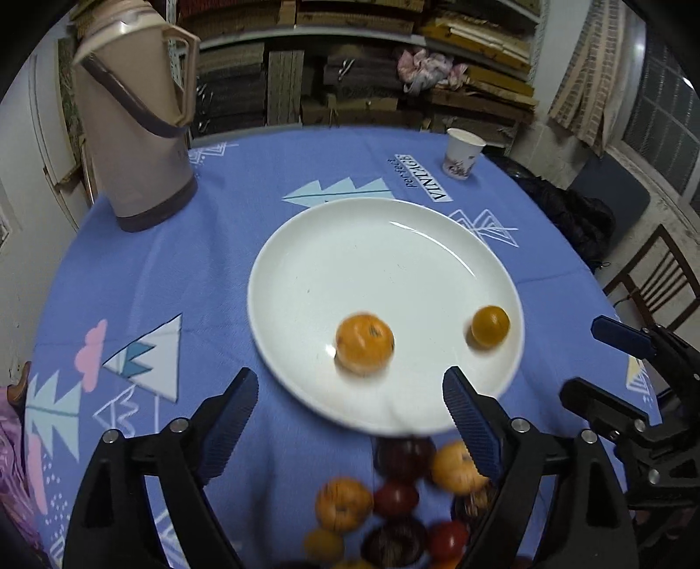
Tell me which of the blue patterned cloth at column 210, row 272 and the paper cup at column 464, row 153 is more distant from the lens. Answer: The paper cup.
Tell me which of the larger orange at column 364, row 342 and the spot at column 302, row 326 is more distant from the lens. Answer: The spot at column 302, row 326.
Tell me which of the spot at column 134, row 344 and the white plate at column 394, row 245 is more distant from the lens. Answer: The white plate at column 394, row 245.
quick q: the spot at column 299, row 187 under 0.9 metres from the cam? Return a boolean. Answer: True
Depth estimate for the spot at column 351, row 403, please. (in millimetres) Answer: 190 millimetres.
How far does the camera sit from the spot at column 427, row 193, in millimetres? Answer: 394 millimetres.
